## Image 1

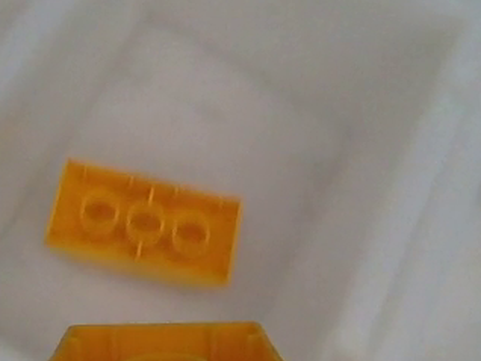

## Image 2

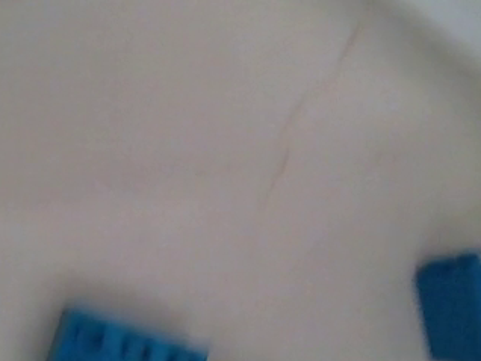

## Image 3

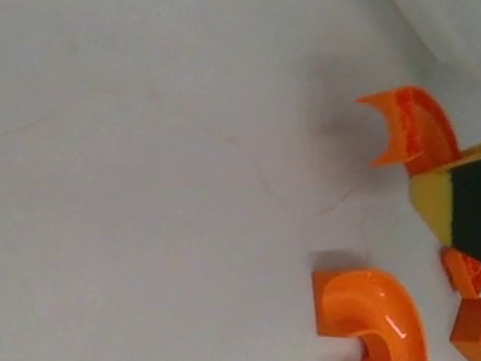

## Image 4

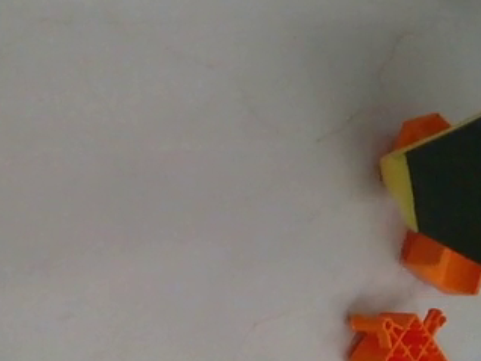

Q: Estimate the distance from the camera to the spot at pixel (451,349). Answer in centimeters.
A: 31.9 cm.
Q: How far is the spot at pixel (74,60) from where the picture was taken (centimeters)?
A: 21.4 cm.
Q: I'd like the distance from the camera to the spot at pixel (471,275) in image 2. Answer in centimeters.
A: 22.9 cm.
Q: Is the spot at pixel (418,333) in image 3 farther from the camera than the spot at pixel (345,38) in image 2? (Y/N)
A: Y.
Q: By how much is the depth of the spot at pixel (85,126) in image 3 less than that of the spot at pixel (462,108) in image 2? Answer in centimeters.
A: 5.4 cm.
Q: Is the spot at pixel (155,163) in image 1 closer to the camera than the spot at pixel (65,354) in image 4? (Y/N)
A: N.
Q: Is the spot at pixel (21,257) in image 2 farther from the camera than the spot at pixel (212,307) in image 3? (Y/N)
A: N.
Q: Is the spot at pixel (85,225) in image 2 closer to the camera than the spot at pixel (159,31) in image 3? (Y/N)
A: Y.
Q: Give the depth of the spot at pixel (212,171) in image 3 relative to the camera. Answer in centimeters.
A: 26.4 cm.
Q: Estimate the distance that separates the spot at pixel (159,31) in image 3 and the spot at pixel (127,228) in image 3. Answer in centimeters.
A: 8.6 cm.
